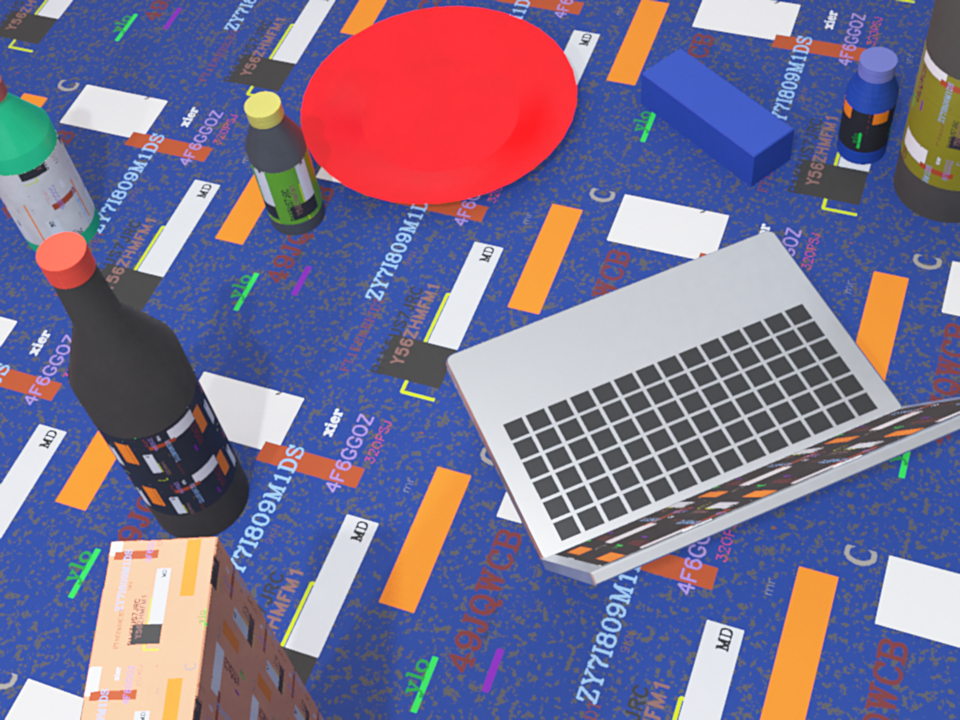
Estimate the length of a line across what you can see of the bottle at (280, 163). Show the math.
Physical size: about 5.0 cm
Edge pixels: (253, 172), (309, 154)
Size in pixels = sqrt((309 - 253)^2 + (172 - 154)^2) = 59 px
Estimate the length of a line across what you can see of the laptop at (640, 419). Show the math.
Physical size: about 30.0 cm
Edge pixels: (501, 479), (847, 331)
Size in pixels = sqrt((847 - 501)^2 + (479 - 331)^2) = 376 px
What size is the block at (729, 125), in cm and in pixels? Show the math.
Physical size: about 15.0 cm
Edge pixels: (651, 67), (781, 164)
Size in pixels = sqrt((781 - 651)^2 + (164 - 67)^2) = 162 px
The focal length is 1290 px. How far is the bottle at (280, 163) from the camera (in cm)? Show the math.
Distance = focal length * physical size / size in pixels = 1290 * 5.0 / 59 = 109.3 cm
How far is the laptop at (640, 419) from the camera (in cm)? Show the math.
Distance = focal length * physical size / size in pixels = 1290 * 30.0 / 376 = 102.9 cm
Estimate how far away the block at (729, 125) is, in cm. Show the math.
Distance = focal length * physical size / size in pixels = 1290 * 15.0 / 162 = 119.4 cm
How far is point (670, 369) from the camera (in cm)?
101.9
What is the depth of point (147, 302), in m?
1.13
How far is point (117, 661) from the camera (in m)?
0.59
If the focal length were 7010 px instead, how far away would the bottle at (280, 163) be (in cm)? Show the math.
Distance = focal length * physical size / size in pixels = 7010 * 5.0 / 59 = 594.1 cm
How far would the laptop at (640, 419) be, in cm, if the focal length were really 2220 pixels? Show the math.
Distance = focal length * physical size / size in pixels = 2220 * 30.0 / 376 = 177.1 cm
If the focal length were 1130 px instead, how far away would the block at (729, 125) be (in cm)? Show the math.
Distance = focal length * physical size / size in pixels = 1130 * 15.0 / 162 = 104.6 cm
